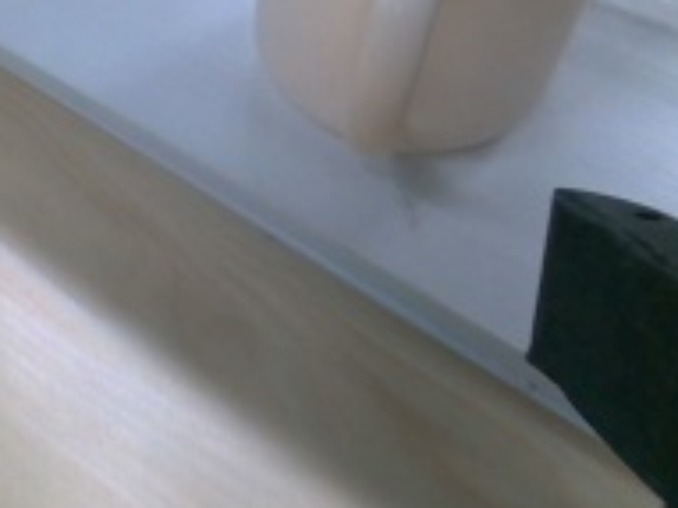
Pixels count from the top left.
distance camera the point at (x=133, y=126)
=> About 8.4 inches
How much distance lies between the point at (x=303, y=175) and the point at (x=133, y=126), point to point?
=> About 2.0 inches
Guess how far the point at (x=303, y=175) is from the lens.
=> About 8.2 inches
What's the range from the camera to the point at (x=559, y=165)?
=> About 8.7 inches
Give me the range from the camera to the point at (x=456, y=254).
=> About 7.9 inches
Distance of the point at (x=200, y=154) from camera < 10 inches? Answer yes or no.
=> Yes
